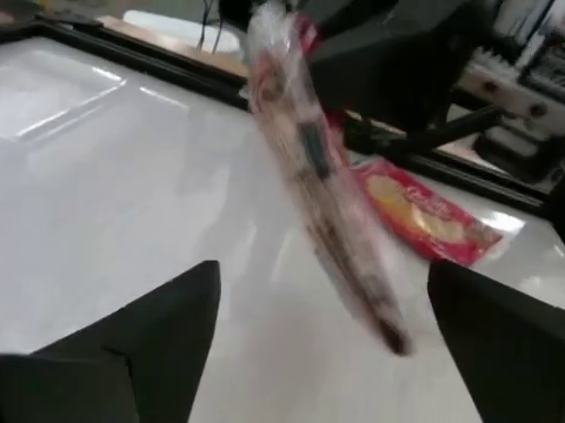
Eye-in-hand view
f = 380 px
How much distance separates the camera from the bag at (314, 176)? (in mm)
Approximately 105 millimeters
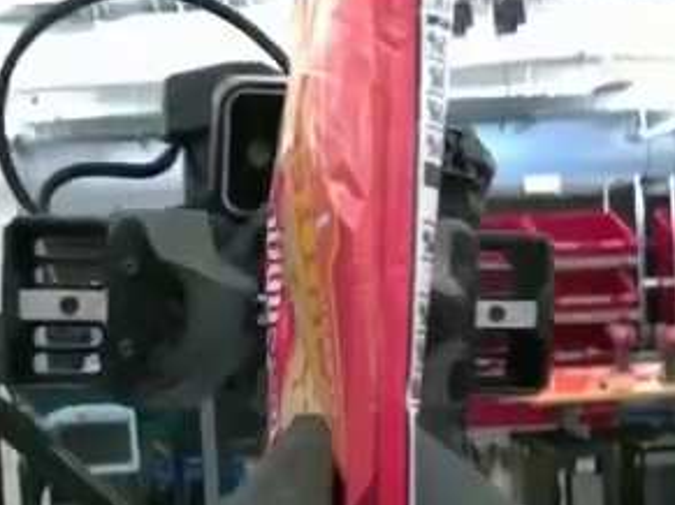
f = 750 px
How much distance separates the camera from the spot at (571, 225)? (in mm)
Approximately 4182 millimeters
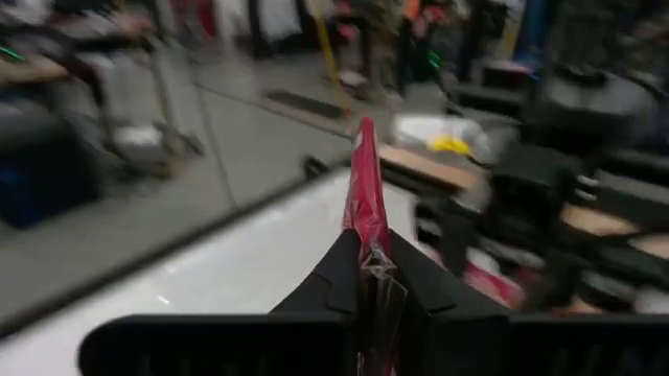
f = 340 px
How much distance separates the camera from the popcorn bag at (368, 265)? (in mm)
Approximately 85 millimeters
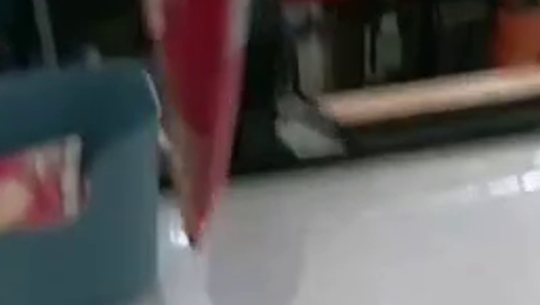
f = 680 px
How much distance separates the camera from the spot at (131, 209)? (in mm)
Approximately 393 millimeters
